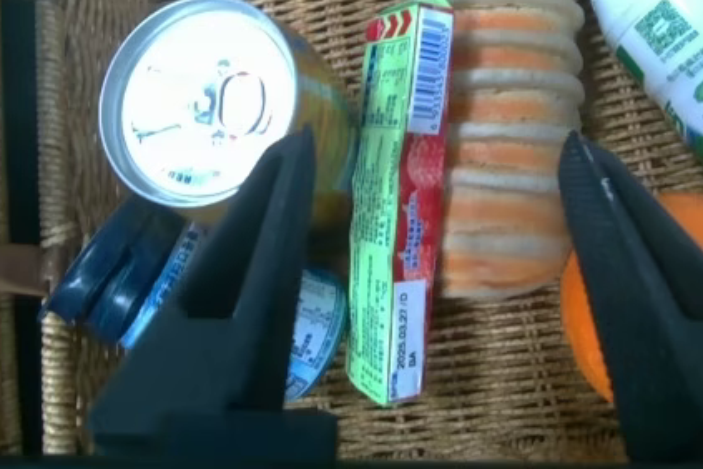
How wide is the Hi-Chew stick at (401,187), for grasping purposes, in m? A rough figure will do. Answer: It's about 0.03 metres across.
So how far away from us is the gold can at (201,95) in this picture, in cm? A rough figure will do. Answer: It's about 15 centimetres away.
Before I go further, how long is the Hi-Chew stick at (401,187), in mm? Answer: I'd guess 129 millimetres.
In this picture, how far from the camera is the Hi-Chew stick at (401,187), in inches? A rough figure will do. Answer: 7 inches from the camera.
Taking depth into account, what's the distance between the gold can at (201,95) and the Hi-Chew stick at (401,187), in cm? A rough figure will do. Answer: About 6 centimetres.
